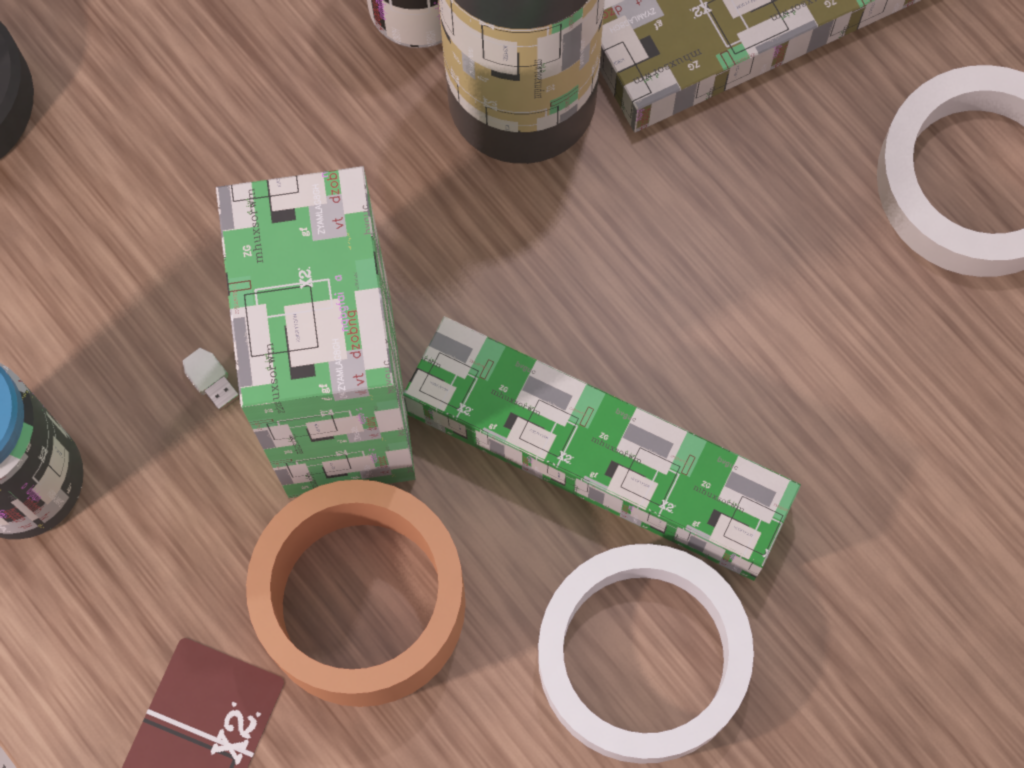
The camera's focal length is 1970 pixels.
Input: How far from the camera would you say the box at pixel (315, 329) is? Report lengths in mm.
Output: 798 mm
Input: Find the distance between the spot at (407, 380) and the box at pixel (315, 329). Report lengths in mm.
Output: 169 mm
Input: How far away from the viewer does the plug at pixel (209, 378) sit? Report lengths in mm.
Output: 957 mm
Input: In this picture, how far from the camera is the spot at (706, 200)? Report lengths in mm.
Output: 989 mm
